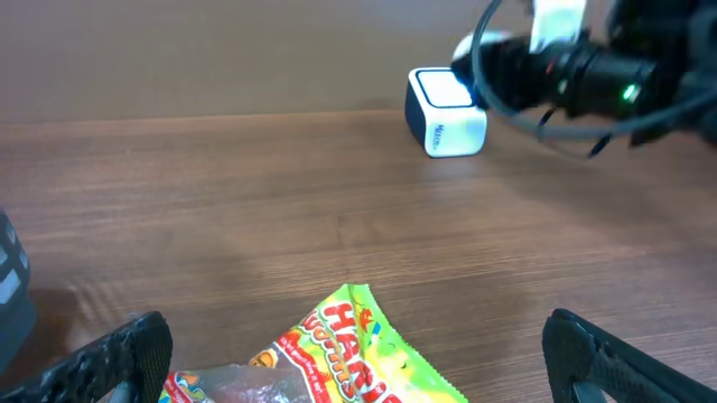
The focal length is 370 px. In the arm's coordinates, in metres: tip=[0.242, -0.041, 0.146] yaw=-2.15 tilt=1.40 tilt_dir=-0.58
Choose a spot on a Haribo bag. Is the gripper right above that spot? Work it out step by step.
Haribo bag: at (348, 347)
Where the gripper would land: below the image
Gap right in the image ≈ 0.001 m
Gap up in the image ≈ 0.077 m
Image right, in the arm's axes = (cos(yaw), sin(yaw)) = (cos(-2.15), sin(-2.15)) = (-0.547, -0.837)
Image up, in the arm's axes = (-sin(yaw), cos(yaw)) = (0.837, -0.547)
Move = gap right × image right + gap up × image up = 0.001 × (-0.547, -0.837) + 0.077 × (0.837, -0.547) = (0.064, -0.043) m
Target = tip + move = (0.242, -0.041) + (0.064, -0.043) = (0.306, -0.084) m
Distance to move = √(0.064² + (-0.043)²) = 0.077 m
Lined up (within 0.02 m)? 0.077 ≥ 0.02, so no
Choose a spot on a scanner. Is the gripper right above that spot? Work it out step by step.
Scanner: at (445, 112)
Where the gripper would land: below the image
Gap right in the image ≈ 0.116 m
Gap up in the image ≈ 0.400 m
Image right, in the arm's axes = (cos(yaw), sin(yaw)) = (cos(-2.15), sin(-2.15)) = (-0.547, -0.837)
Image up, in the arm's axes = (-sin(yaw), cos(yaw)) = (0.837, -0.547)
Move = gap right × image right + gap up × image up = 0.116 × (-0.547, -0.837) + 0.400 × (0.837, -0.547) = (0.271, -0.316) m
Target = tip + move = (0.242, -0.041) + (0.271, -0.316) = (0.513, -0.357) m
Distance to move = √(0.271² + (-0.316)²) = 0.416 m
Lined up (within 0.02 m)? 0.416 ≥ 0.02, so no
